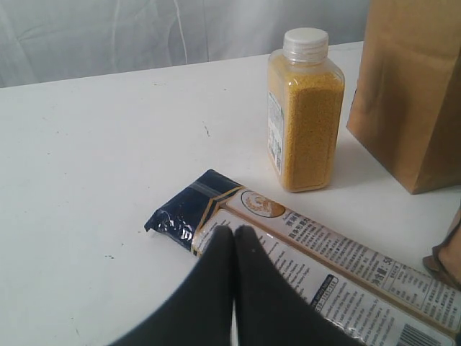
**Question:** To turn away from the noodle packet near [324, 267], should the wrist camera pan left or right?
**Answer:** left

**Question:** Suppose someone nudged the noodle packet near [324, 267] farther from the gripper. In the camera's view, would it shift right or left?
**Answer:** right

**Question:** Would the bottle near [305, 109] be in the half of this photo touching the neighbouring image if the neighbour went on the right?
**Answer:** yes

